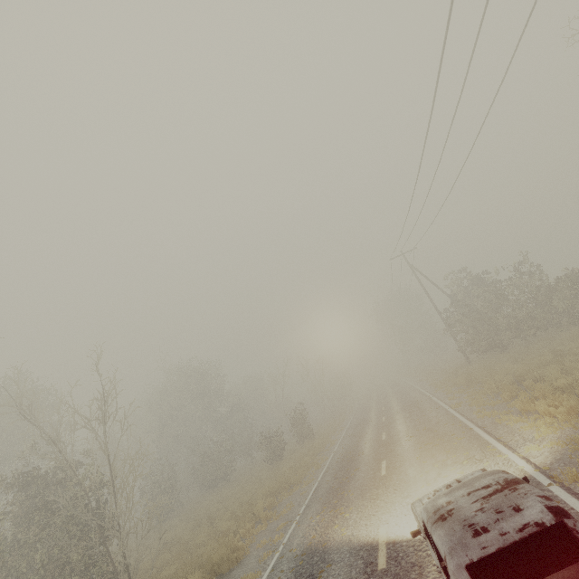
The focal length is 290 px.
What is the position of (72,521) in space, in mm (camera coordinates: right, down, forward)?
(-9104, 9750, 12164)

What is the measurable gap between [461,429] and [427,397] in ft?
33.2

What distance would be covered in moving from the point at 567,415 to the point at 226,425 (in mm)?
32469

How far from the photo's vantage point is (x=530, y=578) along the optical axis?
3.42 m

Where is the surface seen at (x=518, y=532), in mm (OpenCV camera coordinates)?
(2339, 2478, 2953)

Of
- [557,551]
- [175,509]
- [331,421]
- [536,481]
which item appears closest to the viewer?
[557,551]

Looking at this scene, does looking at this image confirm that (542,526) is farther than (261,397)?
No

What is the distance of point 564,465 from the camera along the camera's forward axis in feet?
21.0

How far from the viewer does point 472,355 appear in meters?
29.1

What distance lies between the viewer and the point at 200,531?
1620cm

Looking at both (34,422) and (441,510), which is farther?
(34,422)

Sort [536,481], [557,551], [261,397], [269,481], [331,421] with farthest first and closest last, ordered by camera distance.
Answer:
[261,397]
[331,421]
[269,481]
[536,481]
[557,551]

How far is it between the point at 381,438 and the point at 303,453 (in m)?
8.09

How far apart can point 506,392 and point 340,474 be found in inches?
314

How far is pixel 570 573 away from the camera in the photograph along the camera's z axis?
276 centimetres

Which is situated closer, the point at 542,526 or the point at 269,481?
the point at 542,526

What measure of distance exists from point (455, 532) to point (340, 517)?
22.6 feet

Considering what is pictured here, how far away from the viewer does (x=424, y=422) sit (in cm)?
1442

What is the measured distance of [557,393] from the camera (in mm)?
9727

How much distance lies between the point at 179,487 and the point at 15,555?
702 inches

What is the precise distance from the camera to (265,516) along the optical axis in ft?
42.0
